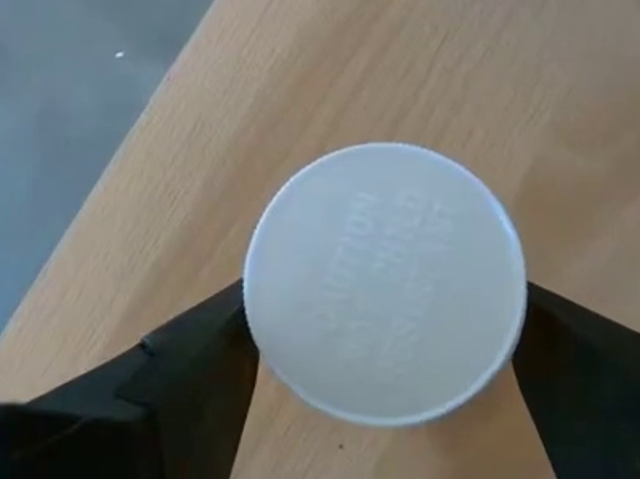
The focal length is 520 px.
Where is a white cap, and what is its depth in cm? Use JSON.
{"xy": [384, 266], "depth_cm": 8.0}
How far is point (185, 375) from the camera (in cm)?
6.6
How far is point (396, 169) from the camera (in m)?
0.08
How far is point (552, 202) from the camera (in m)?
0.14
